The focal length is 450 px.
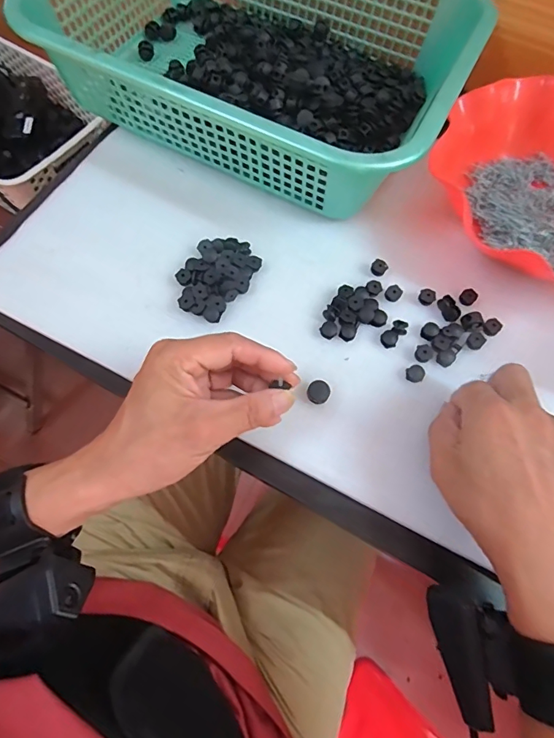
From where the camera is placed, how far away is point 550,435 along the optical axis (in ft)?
0.906

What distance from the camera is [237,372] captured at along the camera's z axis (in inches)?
12.38

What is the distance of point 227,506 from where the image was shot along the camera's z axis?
1.891ft

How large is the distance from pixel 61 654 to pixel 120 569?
4.99 inches

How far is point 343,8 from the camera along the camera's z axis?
47.3 centimetres

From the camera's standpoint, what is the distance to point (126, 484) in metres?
0.263

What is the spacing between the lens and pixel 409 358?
1.214ft

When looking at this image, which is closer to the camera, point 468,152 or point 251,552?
point 468,152

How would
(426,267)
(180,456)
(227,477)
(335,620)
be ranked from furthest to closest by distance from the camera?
(227,477) → (335,620) → (426,267) → (180,456)

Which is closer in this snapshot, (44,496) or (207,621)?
(44,496)

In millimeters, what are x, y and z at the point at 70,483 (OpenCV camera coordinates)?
(-120, 65, 264)

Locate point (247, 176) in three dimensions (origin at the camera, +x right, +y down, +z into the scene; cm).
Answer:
(-2.7, -18.0, 40.3)

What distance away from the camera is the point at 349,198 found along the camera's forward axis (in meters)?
0.375

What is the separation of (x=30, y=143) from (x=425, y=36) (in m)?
0.535

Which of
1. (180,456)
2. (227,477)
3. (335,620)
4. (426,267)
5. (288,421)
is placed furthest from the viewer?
(227,477)

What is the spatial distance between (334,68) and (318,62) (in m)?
0.019

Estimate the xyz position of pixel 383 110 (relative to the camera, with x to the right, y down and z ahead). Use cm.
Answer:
(10.7, -26.1, 43.5)

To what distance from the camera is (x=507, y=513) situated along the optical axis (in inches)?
10.30

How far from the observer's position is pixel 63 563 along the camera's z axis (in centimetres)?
26.0

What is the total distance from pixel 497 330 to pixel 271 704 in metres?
0.361

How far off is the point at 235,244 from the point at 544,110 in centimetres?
33.2

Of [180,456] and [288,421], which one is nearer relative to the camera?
[180,456]

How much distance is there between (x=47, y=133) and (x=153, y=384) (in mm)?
575
